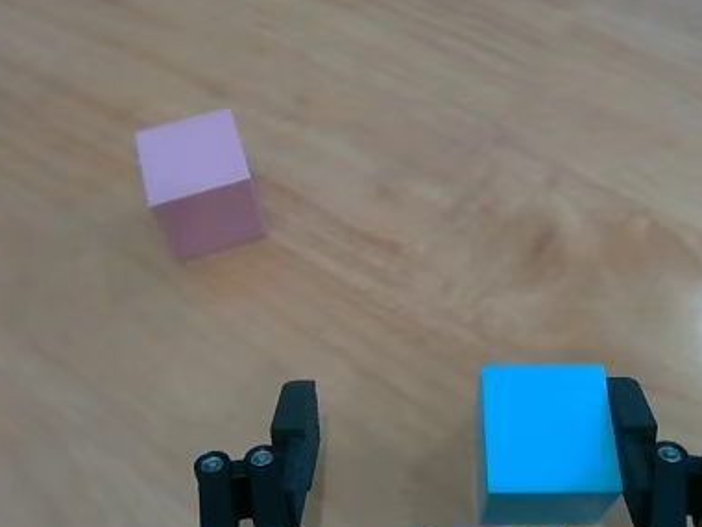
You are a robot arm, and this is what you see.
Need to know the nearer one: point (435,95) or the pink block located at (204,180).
the pink block located at (204,180)
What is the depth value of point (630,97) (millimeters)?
257 mm
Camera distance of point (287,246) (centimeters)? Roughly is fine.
23 cm
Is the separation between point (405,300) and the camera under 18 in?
yes
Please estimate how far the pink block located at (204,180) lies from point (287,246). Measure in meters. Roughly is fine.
0.04 m
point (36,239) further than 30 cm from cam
no
